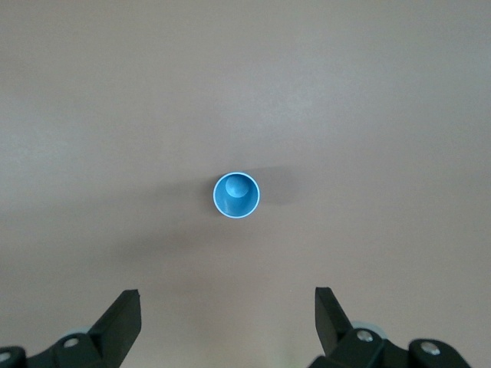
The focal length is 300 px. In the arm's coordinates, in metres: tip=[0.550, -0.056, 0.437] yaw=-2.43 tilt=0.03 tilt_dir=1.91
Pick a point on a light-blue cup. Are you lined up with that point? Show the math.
Light-blue cup: at (235, 192)
Spot straight below the gripper: (242, 184)
Error right in the image ≈ -0.013 m
Error up in the image ≈ -0.015 m
Image right, in the arm's axes = (cos(yaw), sin(yaw)) = (cos(-2.43), sin(-2.43)) = (-0.757, -0.653)
Image up, in the arm's axes = (-sin(yaw), cos(yaw)) = (0.653, -0.757)
Move = error right × image right + error up × image up = -0.013 × (-0.757, -0.653) + (-0.015) × (0.653, -0.757) = (0.000, 0.020) m
Goal = tip + move = (0.550, -0.056) + (0.000, 0.020) = (0.550, -0.036) m
Distance to move = √(0.000² + 0.020²) = 0.02000 m
Lined up (within 0.02 m)? 0.02000 ≥ 0.02, so no
